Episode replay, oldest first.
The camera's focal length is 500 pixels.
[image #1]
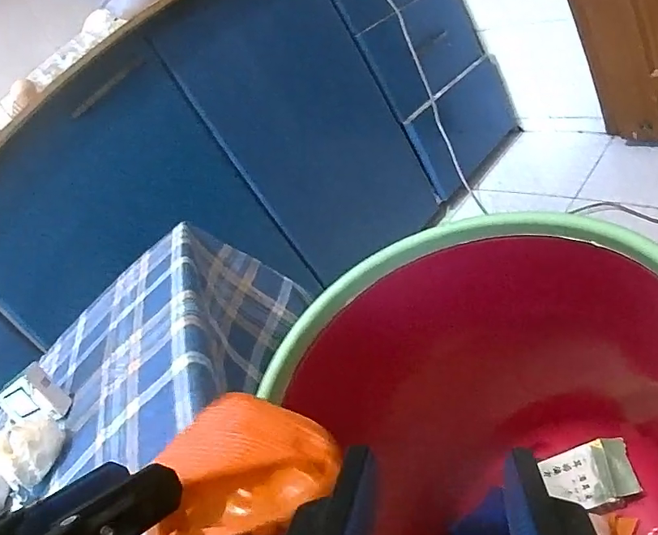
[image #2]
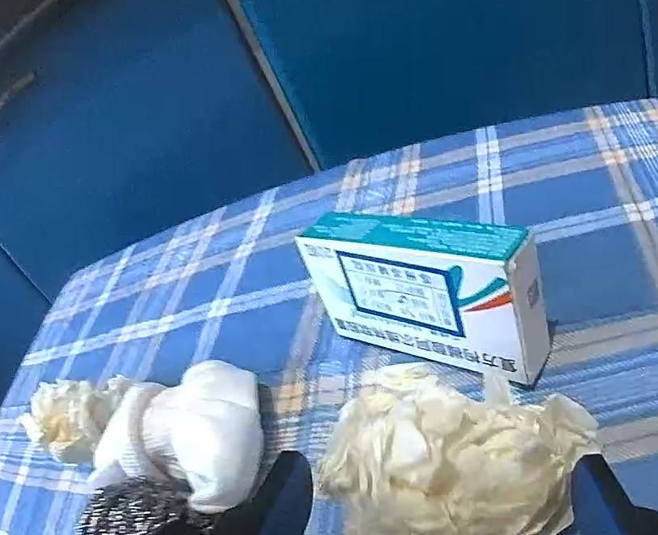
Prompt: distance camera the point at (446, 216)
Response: About 24.0 cm

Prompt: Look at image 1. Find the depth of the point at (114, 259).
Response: About 78.7 cm

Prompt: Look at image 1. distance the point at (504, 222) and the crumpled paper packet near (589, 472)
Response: About 22.4 cm

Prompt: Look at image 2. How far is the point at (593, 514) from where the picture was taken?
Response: About 8.1 cm

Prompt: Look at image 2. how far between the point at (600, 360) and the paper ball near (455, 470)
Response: About 7.4 cm

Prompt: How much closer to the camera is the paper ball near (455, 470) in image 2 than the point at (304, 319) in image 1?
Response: 18.6 cm

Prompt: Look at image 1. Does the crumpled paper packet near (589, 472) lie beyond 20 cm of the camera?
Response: Yes

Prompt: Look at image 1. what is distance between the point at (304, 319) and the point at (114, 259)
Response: About 60.9 cm

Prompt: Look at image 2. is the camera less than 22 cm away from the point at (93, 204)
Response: No

